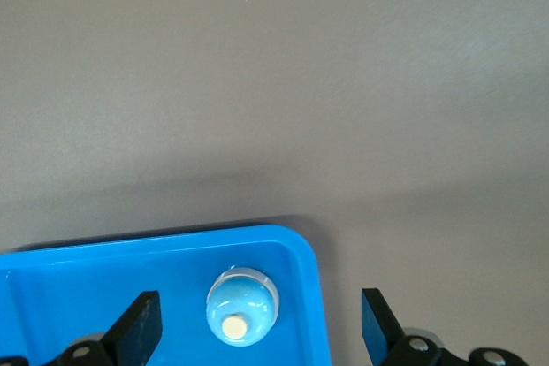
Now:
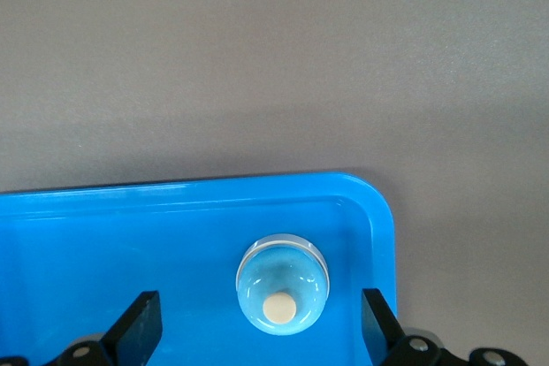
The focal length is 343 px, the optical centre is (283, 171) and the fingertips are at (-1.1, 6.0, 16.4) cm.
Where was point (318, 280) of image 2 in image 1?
[266, 305]
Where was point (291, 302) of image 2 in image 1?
[242, 322]
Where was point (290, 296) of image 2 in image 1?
[242, 318]
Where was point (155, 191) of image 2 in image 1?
[145, 242]
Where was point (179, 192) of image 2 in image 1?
[163, 242]
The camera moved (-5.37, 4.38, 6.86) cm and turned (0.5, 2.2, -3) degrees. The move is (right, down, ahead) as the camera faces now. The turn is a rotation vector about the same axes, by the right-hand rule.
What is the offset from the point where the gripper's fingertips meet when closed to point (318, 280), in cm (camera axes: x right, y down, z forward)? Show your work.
Same point in image 1: (266, 305)
Lens distortion: small
Without the rotation = (266, 305) rotated by (-0.5, -2.2, 3) degrees = (246, 307)
Shift in x = 246 - 318 = -72 px
Pixels from centre = 246 - 283 = -37 px
Depth = (focal length × move right - pixels from centre × move ahead) / shift = (343 × (-5.37) - (-37) × 6.86) / (-72) = (-1841.91 - (-253.82)) / (-72) = -1588.09 / (-72) = 22.1 cm
Right of the camera = (x - centre x) × depth / focal length = (318 - 283) × 22.1 / 343 = 2.3 cm
Down from the camera = (y - centre y) × depth / focal length = (280 - 171) × 22.1 / 343 = 7.0 cm
From the fingertips = (right, down, depth) - fingertips = (2.3, 7.0, 22.1) - (-1.1, 6.0, 16.4) = (3.4, 1.0, 5.7) cm
Between the fingers? no
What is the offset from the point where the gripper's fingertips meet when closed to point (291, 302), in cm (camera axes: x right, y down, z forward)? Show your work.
Same point in image 1: (242, 322)
Lens distortion: small
Without the rotation = (242, 322) rotated by (-0.5, -2.2, 3) degrees = (220, 324)
Shift in x = 220 - 291 = -71 px
Pixels from centre = 220 - 283 = -63 px
Depth = (focal length × move right - pixels from centre × move ahead) / shift = (343 × (-5.37) - (-63) × 6.86) / (-71) = (-1841.91 - (-432.18)) / (-71) = -1409.73 / (-71) = 19.9 cm
Right of the camera = (x - centre x) × depth / focal length = (291 - 283) × 19.9 / 343 = 0.5 cm
Down from the camera = (y - centre y) × depth / focal length = (302 - 171) × 19.9 / 343 = 7.6 cm
From the fingertips = (right, down, depth) - fingertips = (0.5, 7.6, 19.9) - (-1.1, 6.0, 16.4) = (1.6, 1.6, 3.5) cm
Between the fingers? no
